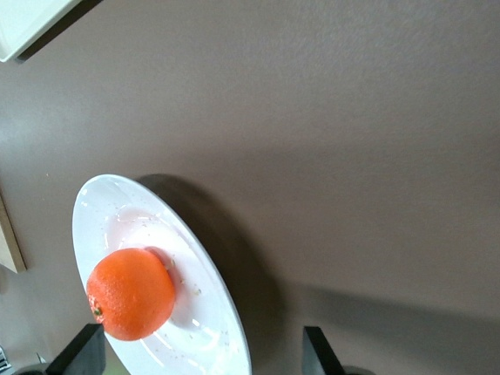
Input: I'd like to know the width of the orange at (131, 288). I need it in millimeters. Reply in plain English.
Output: Width-wise, the orange at (131, 288) comes in at 64 mm.
